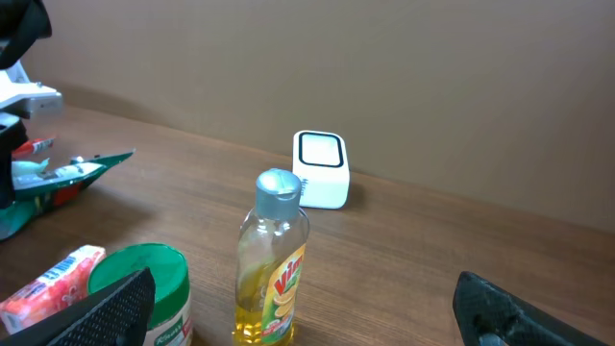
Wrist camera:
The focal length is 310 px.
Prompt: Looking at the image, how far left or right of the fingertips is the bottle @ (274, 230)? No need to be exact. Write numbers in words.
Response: Left twenty-one millimetres

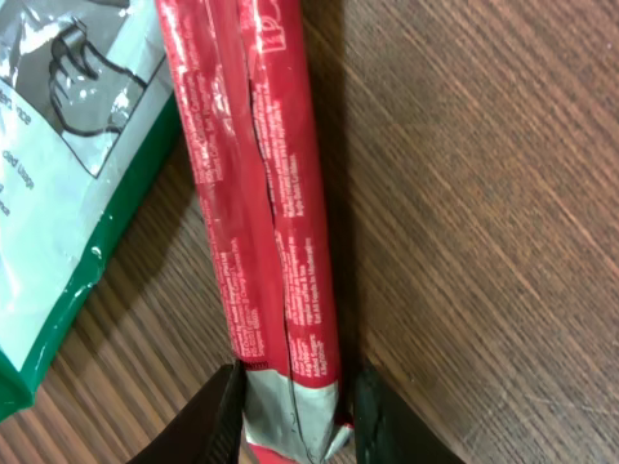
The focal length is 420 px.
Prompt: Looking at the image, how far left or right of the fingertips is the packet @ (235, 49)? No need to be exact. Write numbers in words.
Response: Left twelve millimetres

